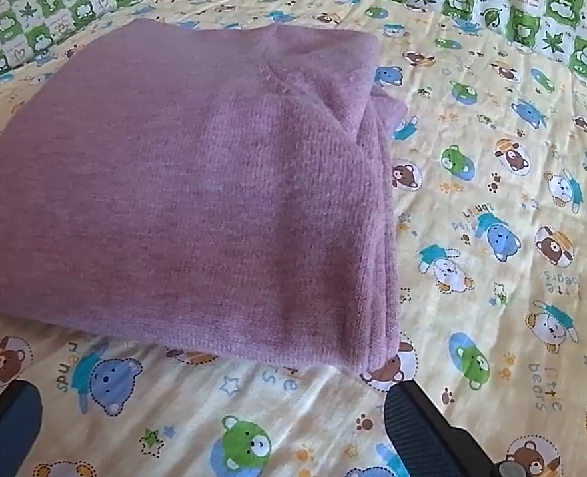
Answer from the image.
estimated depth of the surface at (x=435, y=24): 38.1cm.
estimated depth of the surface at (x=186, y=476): 13.6cm.
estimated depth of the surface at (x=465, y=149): 28.3cm.
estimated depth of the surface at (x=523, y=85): 32.7cm.
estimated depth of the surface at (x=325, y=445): 15.3cm.
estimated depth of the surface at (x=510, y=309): 20.8cm.
